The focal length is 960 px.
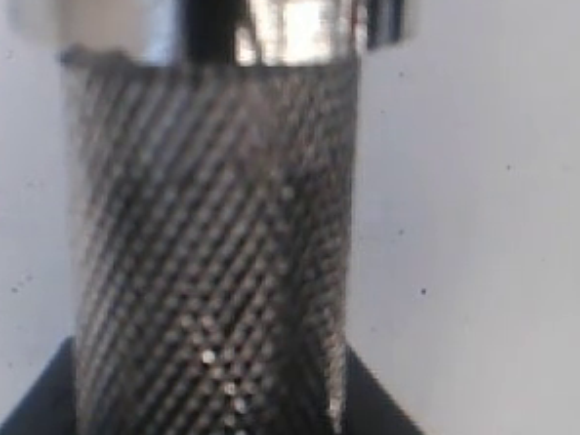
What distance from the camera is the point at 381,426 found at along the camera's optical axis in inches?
3.73

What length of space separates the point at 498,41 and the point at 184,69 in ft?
0.406

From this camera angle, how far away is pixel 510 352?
18.9cm

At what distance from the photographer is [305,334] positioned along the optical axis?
8.7 cm

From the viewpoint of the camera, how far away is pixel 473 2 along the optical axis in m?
0.188

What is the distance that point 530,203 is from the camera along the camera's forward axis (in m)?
0.189

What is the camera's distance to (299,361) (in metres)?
0.087

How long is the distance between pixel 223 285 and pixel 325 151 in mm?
15

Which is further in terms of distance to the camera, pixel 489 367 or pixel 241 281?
pixel 489 367

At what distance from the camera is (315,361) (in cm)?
8.9

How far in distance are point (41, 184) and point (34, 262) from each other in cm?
1.4

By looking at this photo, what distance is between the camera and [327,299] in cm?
8.8

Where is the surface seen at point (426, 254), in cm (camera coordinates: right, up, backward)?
(2.5, -0.7, -18.6)

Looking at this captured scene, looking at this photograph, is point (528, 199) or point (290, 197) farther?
point (528, 199)

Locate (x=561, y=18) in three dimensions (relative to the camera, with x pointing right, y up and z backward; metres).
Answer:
(0.052, 0.039, -0.191)

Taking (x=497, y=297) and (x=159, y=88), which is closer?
(x=159, y=88)

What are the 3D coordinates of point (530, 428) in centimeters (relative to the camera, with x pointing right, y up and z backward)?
(4.4, -3.9, -19.0)

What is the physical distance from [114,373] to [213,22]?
0.109 feet

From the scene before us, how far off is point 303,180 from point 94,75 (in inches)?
0.78

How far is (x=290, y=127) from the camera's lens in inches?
3.17
